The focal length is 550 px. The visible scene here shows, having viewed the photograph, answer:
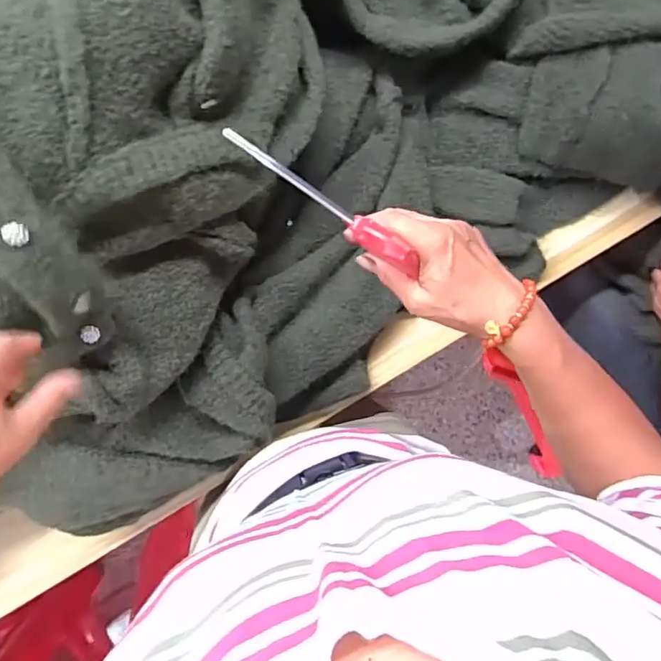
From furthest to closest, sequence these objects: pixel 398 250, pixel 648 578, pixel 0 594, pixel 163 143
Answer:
pixel 0 594 → pixel 163 143 → pixel 398 250 → pixel 648 578

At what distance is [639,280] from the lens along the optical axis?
0.78 metres

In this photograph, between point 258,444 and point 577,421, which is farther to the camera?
point 258,444

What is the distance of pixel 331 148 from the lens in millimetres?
608

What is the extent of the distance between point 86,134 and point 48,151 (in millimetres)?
28

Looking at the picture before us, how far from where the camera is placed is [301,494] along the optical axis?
407mm

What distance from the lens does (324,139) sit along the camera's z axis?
1.982ft

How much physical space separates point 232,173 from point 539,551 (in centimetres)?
37.5

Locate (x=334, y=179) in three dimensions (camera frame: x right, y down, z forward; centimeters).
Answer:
(0.5, -17.0, 61.6)

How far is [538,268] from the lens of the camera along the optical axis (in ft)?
2.22

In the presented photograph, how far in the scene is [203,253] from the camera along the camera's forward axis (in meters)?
0.51

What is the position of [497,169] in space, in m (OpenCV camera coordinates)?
(0.203, -0.196, 0.662)

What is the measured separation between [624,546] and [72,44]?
0.43m

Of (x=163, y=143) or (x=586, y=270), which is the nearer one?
(x=163, y=143)

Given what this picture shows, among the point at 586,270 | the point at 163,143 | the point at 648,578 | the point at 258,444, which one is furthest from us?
the point at 586,270

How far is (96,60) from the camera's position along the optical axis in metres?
0.37

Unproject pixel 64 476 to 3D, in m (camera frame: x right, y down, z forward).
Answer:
(-0.263, 0.145, 0.548)

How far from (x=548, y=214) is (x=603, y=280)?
0.18 m

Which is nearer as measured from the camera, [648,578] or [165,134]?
[648,578]

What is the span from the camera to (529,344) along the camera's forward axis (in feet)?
1.29

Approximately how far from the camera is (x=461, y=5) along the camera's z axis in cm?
58.8

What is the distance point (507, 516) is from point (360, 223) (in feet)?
0.68

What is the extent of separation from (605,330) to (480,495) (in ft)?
1.87
